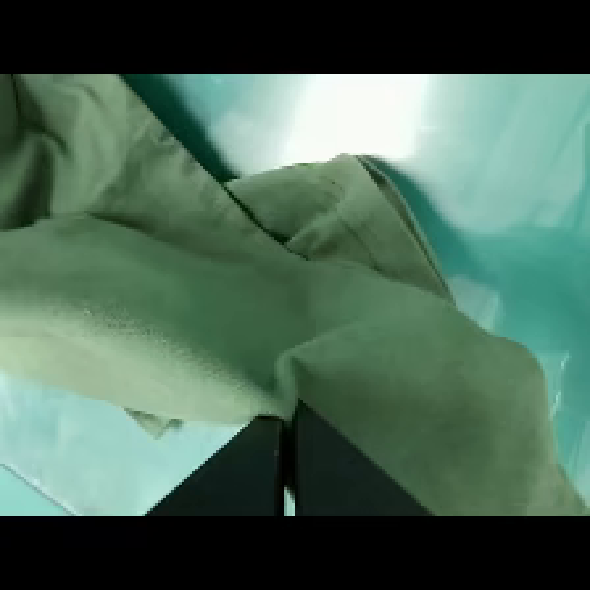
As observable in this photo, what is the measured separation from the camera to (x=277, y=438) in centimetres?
14.0

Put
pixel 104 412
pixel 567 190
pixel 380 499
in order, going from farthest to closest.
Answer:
pixel 104 412
pixel 567 190
pixel 380 499

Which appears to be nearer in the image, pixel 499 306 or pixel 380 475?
pixel 380 475

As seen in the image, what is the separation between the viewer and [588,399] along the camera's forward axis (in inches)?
11.24

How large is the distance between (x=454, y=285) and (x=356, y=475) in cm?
19.9

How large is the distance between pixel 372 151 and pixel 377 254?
5.3cm

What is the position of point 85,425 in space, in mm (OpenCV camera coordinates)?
(-125, 71, 441)

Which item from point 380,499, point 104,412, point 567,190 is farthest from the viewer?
point 104,412

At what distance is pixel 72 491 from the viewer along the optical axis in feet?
1.549

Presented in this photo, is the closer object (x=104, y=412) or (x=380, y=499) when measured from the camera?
(x=380, y=499)

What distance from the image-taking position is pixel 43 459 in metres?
0.475

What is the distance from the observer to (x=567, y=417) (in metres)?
0.289

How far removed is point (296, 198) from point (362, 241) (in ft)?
0.125

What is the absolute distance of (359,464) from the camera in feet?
0.399

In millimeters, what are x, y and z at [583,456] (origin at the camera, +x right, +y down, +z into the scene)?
(157, 62, 291)

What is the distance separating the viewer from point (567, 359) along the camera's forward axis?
28.5 cm

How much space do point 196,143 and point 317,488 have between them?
0.833ft

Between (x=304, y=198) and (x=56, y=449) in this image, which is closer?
(x=304, y=198)

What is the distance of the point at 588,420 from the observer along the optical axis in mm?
285

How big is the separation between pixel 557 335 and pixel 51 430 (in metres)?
0.354

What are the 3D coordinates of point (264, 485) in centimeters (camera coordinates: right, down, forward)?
(0.2, 3.1, 11.7)

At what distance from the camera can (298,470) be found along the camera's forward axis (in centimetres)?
12.5

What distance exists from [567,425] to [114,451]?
0.962 ft
